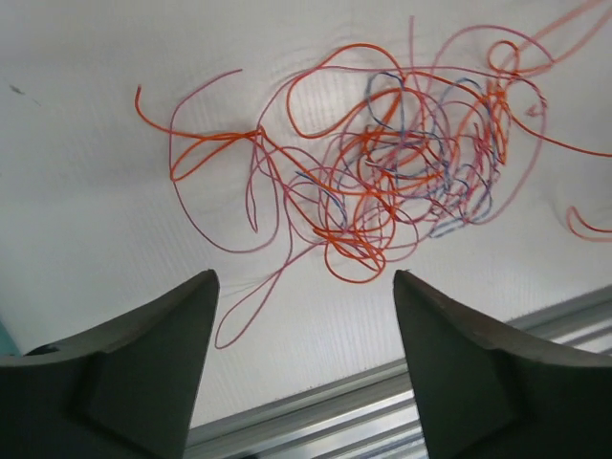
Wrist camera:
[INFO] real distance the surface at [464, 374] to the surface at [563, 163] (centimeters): 29.2
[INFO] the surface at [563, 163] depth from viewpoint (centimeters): 29.5
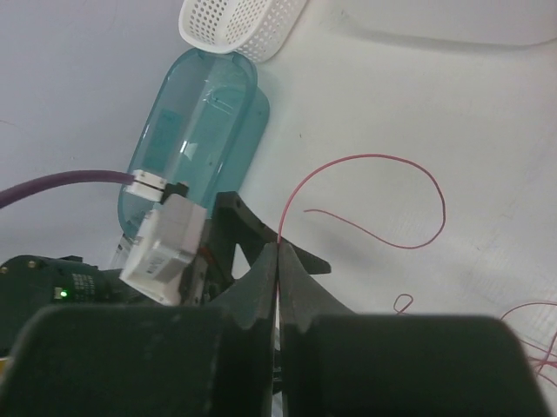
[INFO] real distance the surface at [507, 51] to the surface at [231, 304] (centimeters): 44.9
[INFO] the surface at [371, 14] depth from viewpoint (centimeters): 47.5
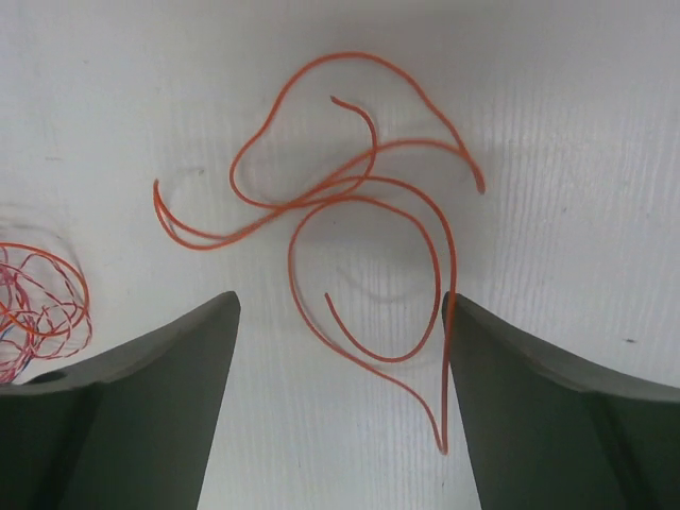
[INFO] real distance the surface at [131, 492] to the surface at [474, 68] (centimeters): 18.7
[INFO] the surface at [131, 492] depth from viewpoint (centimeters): 8.0
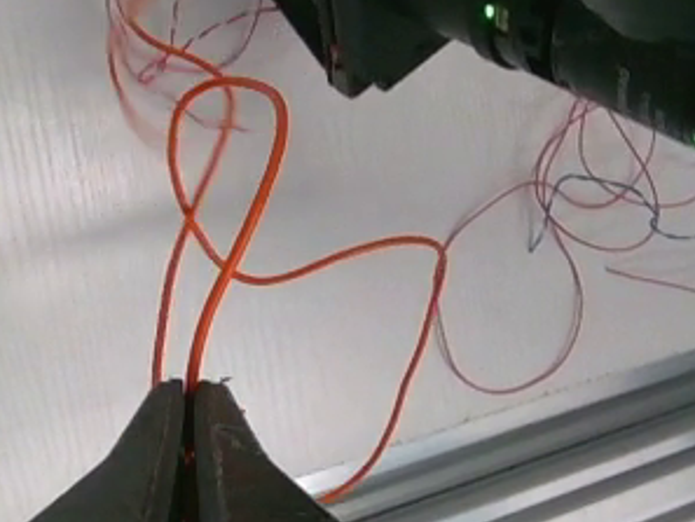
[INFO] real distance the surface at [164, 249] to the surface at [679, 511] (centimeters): 31.1
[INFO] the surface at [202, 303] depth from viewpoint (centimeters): 36.8
